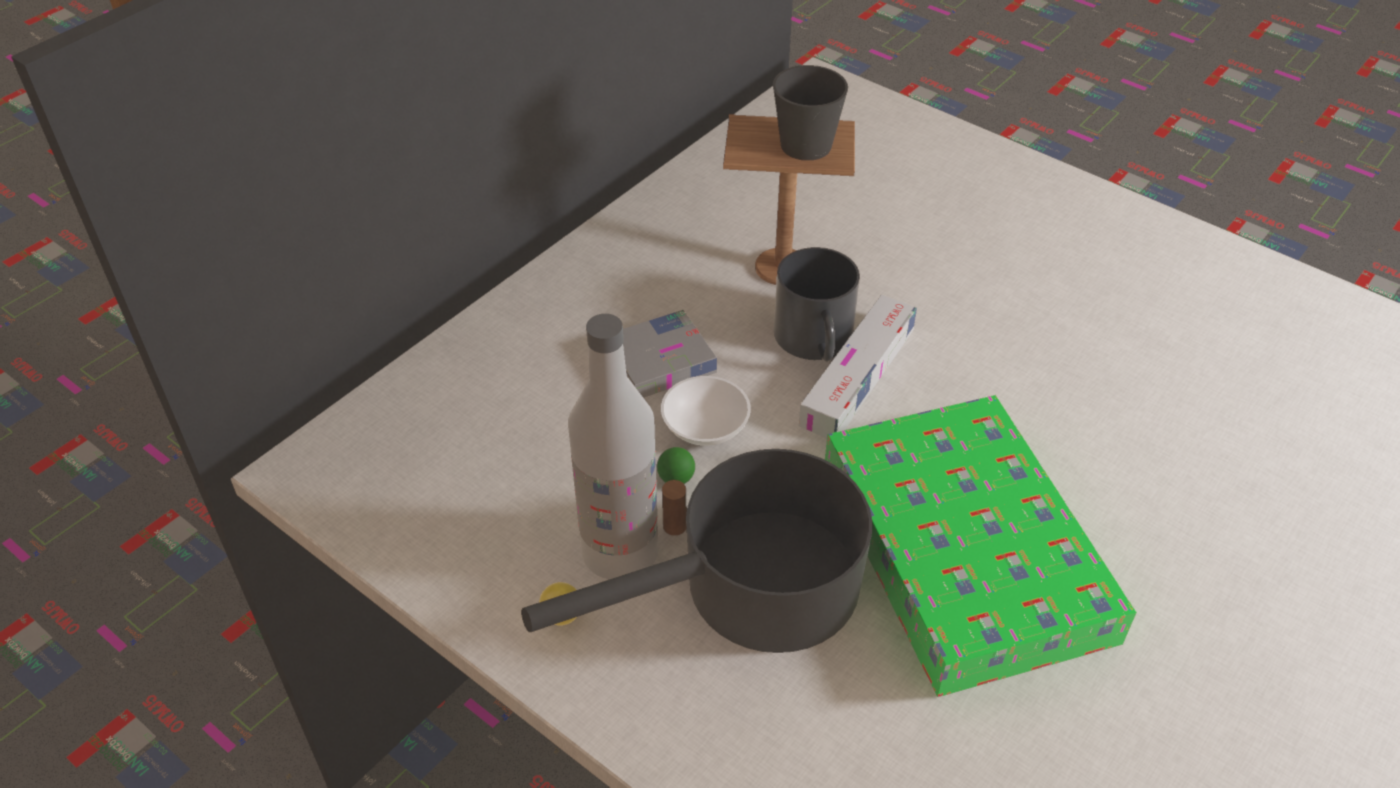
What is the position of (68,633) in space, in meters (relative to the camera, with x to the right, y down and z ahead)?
(-1.023, 0.388, 2.103)

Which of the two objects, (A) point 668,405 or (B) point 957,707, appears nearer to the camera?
(B) point 957,707

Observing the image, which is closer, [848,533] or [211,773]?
[848,533]

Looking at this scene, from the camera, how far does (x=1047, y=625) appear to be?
1155 mm

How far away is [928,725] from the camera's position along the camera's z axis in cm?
114.6

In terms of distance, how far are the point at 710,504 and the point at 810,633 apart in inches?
6.31

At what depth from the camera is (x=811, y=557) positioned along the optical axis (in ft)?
4.159

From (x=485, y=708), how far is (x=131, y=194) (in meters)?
1.102

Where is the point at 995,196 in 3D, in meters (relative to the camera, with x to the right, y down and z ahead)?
(0.380, -0.254, 1.670)

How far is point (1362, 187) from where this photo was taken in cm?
292.8

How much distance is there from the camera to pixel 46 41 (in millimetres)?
1039

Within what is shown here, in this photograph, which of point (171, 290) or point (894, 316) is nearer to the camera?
point (171, 290)

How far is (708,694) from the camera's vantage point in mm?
1167

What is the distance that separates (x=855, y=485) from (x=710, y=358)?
28.3 centimetres

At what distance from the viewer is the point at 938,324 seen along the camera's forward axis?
59.20 inches

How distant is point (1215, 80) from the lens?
3228 millimetres

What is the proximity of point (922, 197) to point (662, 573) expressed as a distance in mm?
743

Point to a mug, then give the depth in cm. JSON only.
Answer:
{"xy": [815, 318], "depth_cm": 141.7}
